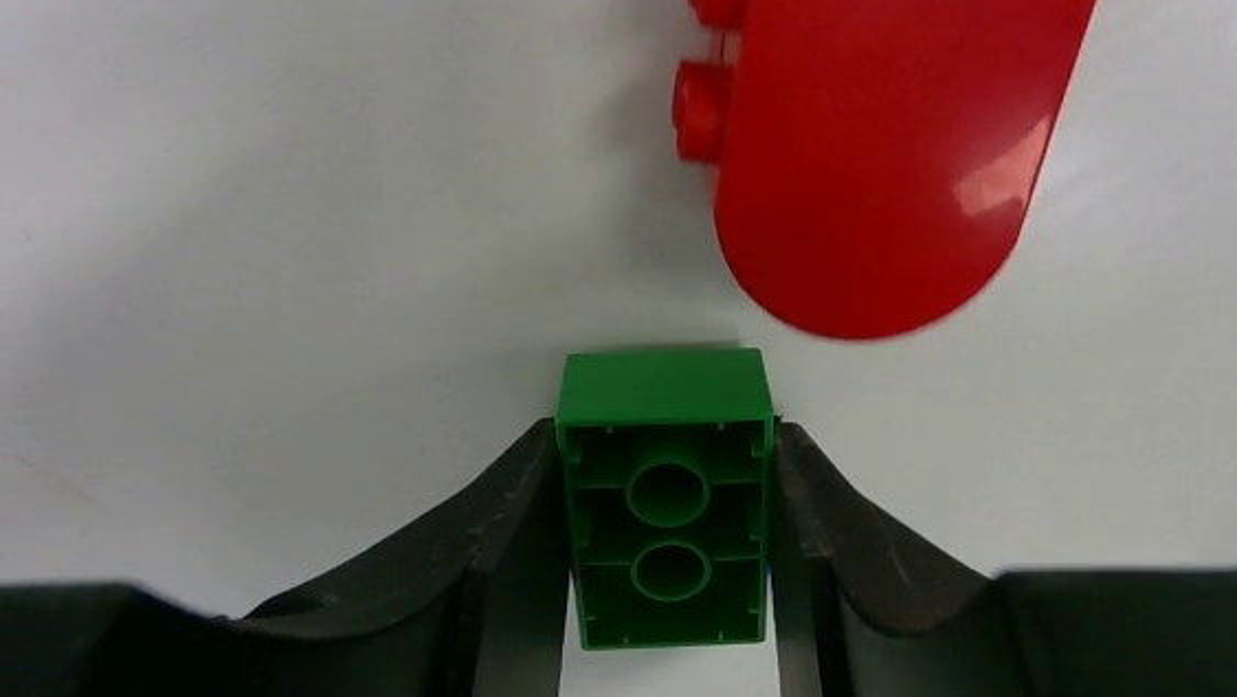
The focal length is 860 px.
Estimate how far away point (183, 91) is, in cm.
11.9
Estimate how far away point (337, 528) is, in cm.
15.5
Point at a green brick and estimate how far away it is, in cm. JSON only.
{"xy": [666, 425], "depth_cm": 12.5}
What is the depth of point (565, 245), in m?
0.134
